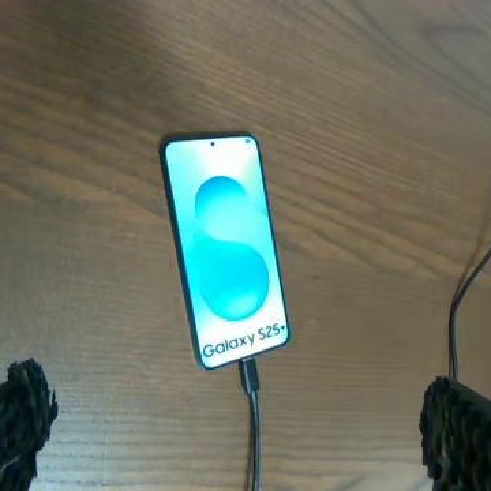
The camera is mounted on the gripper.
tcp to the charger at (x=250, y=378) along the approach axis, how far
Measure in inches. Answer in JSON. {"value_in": 6.9}
